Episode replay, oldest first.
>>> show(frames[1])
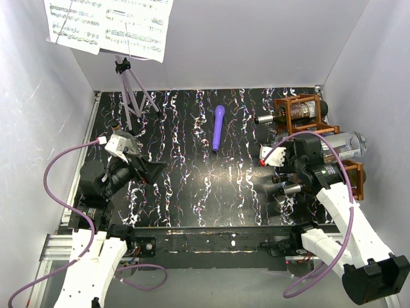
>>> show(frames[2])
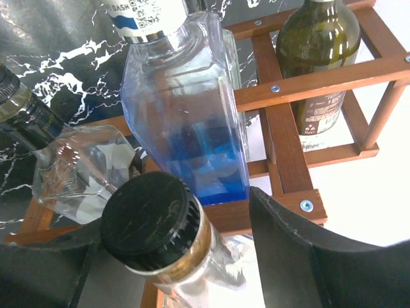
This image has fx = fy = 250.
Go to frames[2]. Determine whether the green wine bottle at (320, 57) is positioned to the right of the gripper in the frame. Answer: Yes
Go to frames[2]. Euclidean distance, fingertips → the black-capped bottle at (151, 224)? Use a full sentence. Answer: Measured at the fingertips, my distance to the black-capped bottle at (151, 224) is 8.1 cm.
